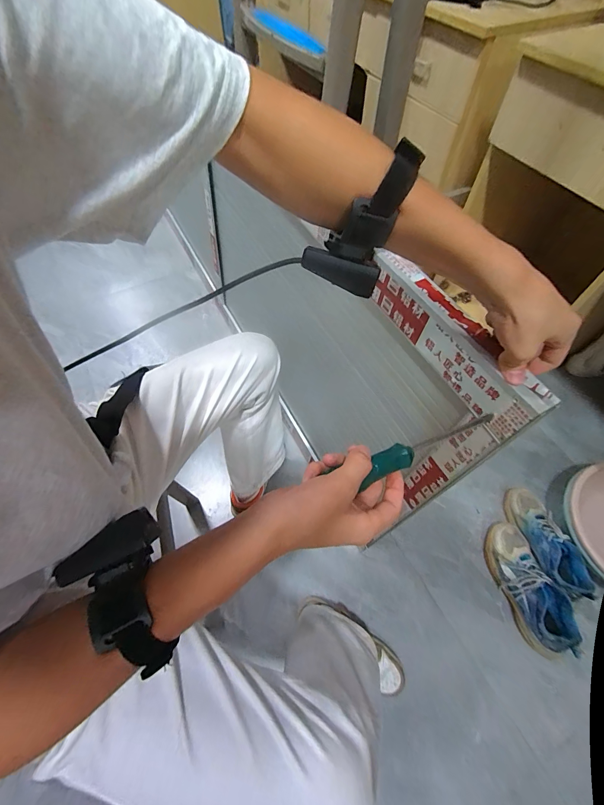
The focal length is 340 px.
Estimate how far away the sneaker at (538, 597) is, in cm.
81.0
